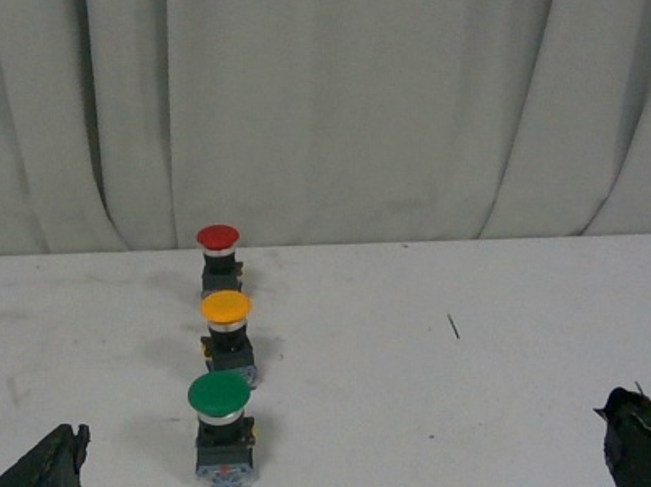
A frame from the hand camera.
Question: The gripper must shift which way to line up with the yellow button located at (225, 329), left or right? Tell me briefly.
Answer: Hmm, left.

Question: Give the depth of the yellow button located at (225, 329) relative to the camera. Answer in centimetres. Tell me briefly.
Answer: Its depth is about 47.4 centimetres.

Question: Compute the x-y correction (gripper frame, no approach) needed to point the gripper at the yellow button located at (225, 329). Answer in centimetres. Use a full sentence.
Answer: It's 3.9 centimetres left and 19.7 centimetres down in the gripper's frame.

